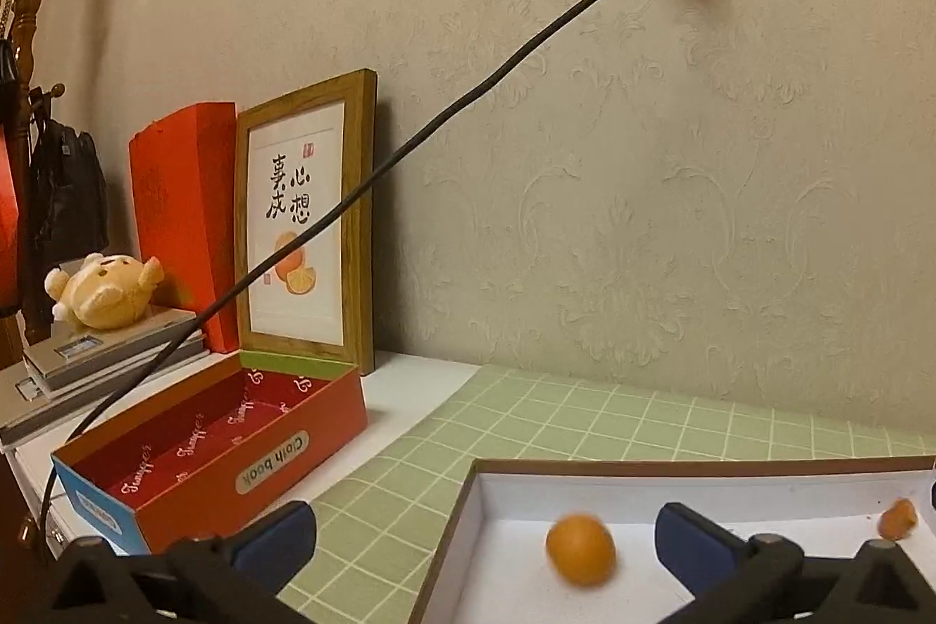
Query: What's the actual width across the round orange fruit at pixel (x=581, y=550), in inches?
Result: 1.5 inches.
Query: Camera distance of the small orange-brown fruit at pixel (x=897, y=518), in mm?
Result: 258 millimeters.
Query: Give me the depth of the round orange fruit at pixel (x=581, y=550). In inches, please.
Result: 10.7 inches.
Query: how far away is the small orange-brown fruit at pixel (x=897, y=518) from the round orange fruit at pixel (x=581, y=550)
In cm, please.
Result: 21.6 centimeters.
